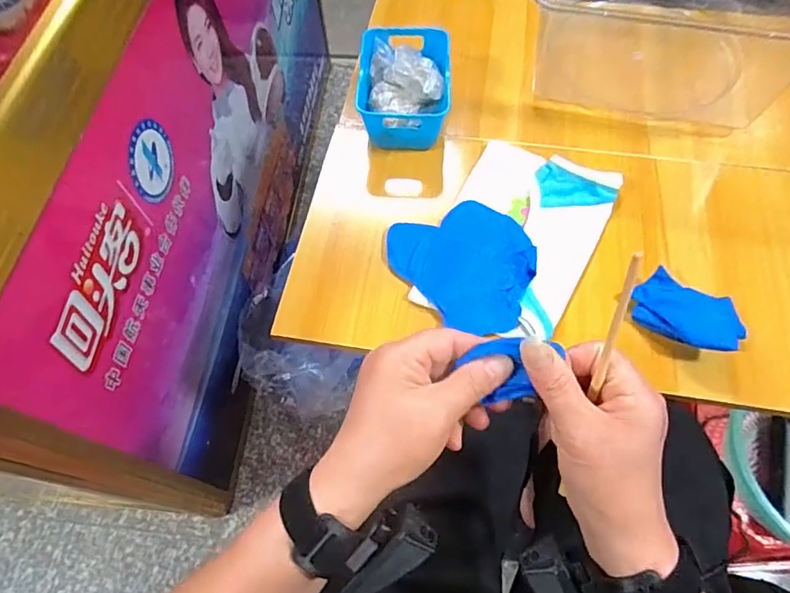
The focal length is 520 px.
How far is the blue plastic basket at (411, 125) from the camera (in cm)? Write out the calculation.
Edge pixels: (402, 27), (402, 150)
Real size ≈ 15.0 cm
Apparent size = 150 - 27 = 123 px
Depth = focal length · real size / apparent size = 520 · 15.0 / 123 = 63.4 cm
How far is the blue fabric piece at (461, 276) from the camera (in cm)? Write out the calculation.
Edge pixels: (387, 263), (537, 263)
Real size ≈ 15.8 cm
Apparent size = 537 - 387 = 150 px
Depth = focal length · real size / apparent size = 520 · 15.8 / 150 = 54.8 cm
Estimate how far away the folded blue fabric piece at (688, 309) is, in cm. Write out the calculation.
Edge pixels: (634, 287), (745, 339)
Real size ≈ 12.0 cm
Apparent size = √((745 - 634)² + (339 - 287)²) = 123 px
Depth = focal length · real size / apparent size = 520 · 12.0 / 123 = 50.7 cm
